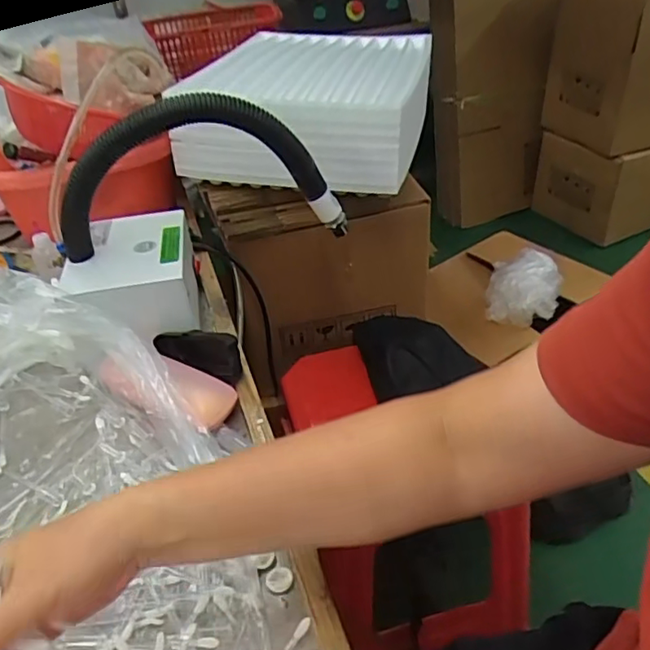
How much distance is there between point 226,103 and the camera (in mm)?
571

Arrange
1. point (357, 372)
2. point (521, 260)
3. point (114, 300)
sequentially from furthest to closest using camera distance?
point (521, 260) > point (357, 372) > point (114, 300)

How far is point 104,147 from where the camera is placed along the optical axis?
1.864ft

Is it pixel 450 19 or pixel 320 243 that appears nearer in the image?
pixel 320 243

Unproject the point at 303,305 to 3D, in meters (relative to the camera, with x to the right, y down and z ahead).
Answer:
(-0.035, -0.031, 0.932)

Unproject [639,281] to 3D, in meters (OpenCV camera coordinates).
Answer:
(0.154, -0.021, 0.284)

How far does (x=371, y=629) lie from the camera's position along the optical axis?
836 mm

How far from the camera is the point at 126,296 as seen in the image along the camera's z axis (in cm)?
58.1

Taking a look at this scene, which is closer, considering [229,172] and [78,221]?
[78,221]

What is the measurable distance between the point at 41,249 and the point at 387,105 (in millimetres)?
466

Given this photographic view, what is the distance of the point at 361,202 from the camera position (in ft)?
2.658

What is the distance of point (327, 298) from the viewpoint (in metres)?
0.940

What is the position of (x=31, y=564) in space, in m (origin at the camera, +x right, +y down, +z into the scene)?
(-0.154, 0.125, 0.305)

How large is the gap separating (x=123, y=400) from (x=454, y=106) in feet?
4.939

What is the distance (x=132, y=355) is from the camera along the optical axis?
51.7 cm

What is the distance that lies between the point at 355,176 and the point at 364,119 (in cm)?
7.0

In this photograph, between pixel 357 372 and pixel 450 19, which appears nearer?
pixel 357 372

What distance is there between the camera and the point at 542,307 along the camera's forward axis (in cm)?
112.9

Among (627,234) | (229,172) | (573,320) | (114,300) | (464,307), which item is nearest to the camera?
(573,320)

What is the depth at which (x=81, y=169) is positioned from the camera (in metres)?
0.580

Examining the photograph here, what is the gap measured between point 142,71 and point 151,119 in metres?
0.286

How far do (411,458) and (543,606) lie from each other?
2.122 ft

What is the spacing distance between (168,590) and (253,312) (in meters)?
0.519
